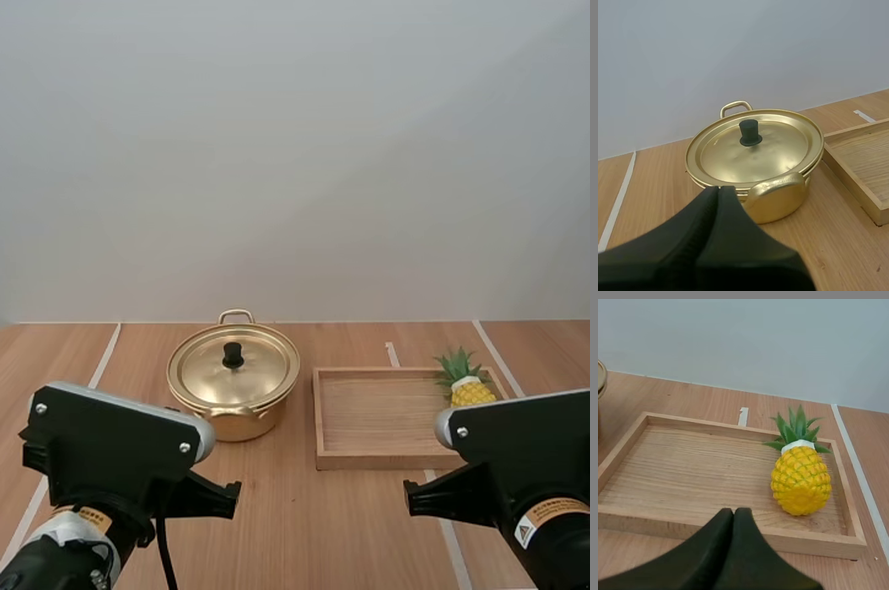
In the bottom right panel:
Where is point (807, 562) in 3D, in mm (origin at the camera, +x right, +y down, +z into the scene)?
(58, 108, 230)

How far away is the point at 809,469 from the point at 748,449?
0.392ft

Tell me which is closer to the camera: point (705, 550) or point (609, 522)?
point (705, 550)

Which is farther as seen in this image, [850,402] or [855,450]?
[850,402]

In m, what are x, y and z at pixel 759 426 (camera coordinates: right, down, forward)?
(0.025, -0.028, 0.400)

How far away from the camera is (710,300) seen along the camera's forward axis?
1.310ft

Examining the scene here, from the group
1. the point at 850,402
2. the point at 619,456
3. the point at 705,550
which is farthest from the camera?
the point at 850,402

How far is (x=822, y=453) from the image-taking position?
0.35m

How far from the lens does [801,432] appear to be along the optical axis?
0.29m

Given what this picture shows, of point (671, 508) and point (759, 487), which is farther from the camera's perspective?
point (759, 487)

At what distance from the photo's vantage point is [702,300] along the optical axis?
1.316 ft

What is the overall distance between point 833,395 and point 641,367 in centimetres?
35.3

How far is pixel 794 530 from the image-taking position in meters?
0.25

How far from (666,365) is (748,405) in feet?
0.53

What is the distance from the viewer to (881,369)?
17.17 inches

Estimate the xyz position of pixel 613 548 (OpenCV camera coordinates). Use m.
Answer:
(-0.111, 0.089, 0.229)

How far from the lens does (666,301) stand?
16.05 inches

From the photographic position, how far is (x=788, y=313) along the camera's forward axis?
1.306 feet

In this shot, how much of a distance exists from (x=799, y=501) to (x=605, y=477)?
0.633 ft

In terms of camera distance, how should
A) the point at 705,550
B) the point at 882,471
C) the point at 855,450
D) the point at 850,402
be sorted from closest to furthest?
the point at 705,550 < the point at 882,471 < the point at 855,450 < the point at 850,402

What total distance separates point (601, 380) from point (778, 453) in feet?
0.73

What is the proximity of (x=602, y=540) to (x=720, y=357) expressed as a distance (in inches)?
13.06

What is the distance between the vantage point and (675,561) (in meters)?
0.07
